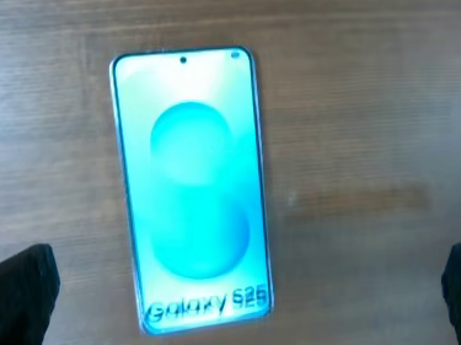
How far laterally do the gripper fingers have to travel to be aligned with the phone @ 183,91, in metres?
0.035 left
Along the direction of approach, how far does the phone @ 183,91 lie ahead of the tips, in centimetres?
11.7
